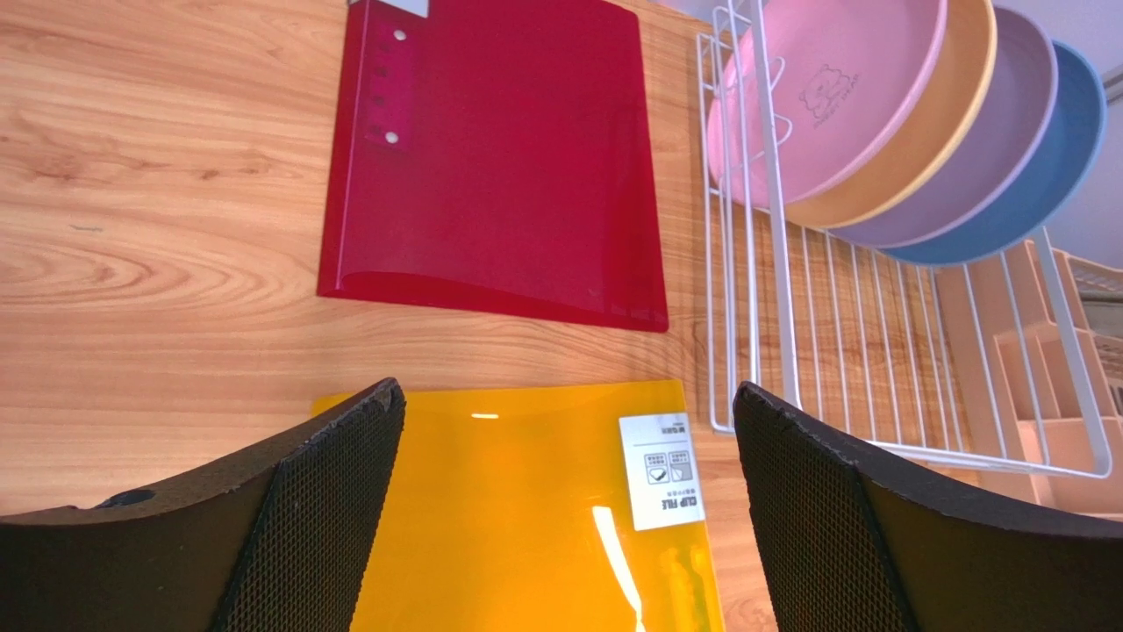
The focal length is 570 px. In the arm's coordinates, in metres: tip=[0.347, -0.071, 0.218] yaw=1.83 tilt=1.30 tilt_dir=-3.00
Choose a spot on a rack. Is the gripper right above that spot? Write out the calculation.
Rack: pixel (828, 330)
Where the gripper would land: (426, 482)
Gap right in the picture ~ 0.339 m
Gap up in the picture ~ 0.149 m
Picture right, in the arm's axes = (cos(yaw), sin(yaw)) = (cos(1.83), sin(1.83)) = (-0.256, 0.967)
Picture up, in the arm's axes = (-sin(yaw), cos(yaw)) = (-0.967, -0.256)
Move = gap right * picture right + gap up * picture up = 0.339 * (-0.256, 0.967) + 0.149 * (-0.967, -0.256) = (-0.231, 0.290) m
Goal = tip + move = (0.347, -0.071) + (-0.231, 0.290) = (0.116, 0.219) m
Length of the move = sqrt((-0.231)**2 + 0.290**2) = 0.371 m
Lined up (within 0.02 m)? 0.371 >= 0.02, so no
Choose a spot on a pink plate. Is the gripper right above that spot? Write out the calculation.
Pink plate: pixel (855, 46)
Where the gripper would land: (426, 482)
Gap right in the picture ~ 0.250 m
Gap up in the picture ~ 0.302 m
Picture right, in the arm's axes = (cos(yaw), sin(yaw)) = (cos(1.83), sin(1.83)) = (-0.256, 0.967)
Picture up, in the arm's axes = (-sin(yaw), cos(yaw)) = (-0.967, -0.256)
Move = gap right * picture right + gap up * picture up = 0.250 * (-0.256, 0.967) + 0.302 * (-0.967, -0.256) = (-0.356, 0.164) m
Goal = tip + move = (0.347, -0.071) + (-0.356, 0.164) = (-0.009, 0.093) m
Length of the move = sqrt((-0.356)**2 + 0.164**2) = 0.392 m
Lined up (within 0.02 m)? 0.392 >= 0.02, so no
